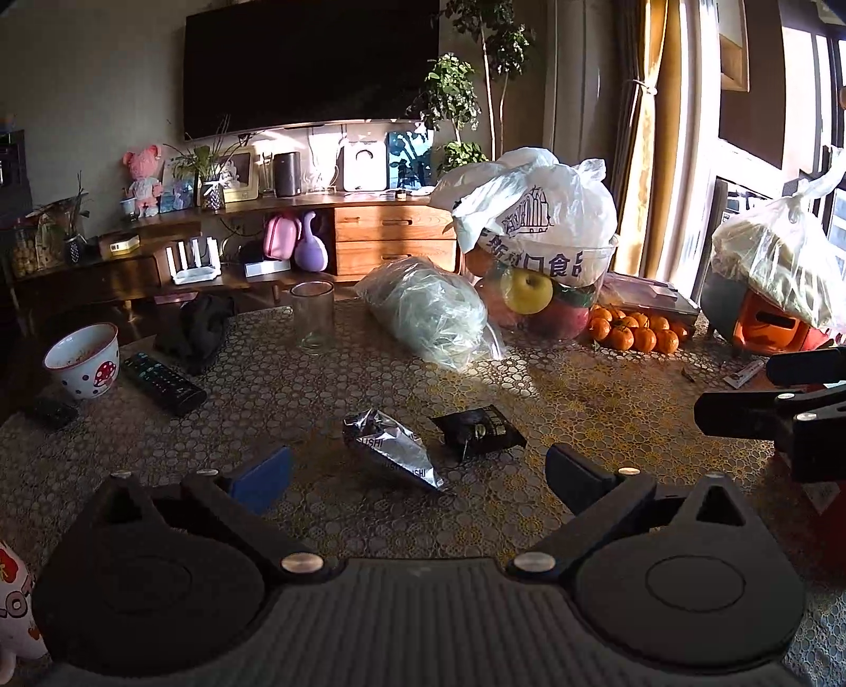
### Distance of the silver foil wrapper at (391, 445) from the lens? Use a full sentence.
The silver foil wrapper at (391, 445) lies at roughly 27.2 cm from the camera.

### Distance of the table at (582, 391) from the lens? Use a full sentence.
The table at (582, 391) lies at roughly 41.6 cm from the camera.

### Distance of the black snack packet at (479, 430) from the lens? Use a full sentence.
The black snack packet at (479, 430) lies at roughly 31.7 cm from the camera.

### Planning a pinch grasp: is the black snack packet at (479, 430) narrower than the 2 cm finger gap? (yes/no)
no

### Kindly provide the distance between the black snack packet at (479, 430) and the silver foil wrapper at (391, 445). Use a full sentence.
The distance from the black snack packet at (479, 430) to the silver foil wrapper at (391, 445) is 8.3 cm.

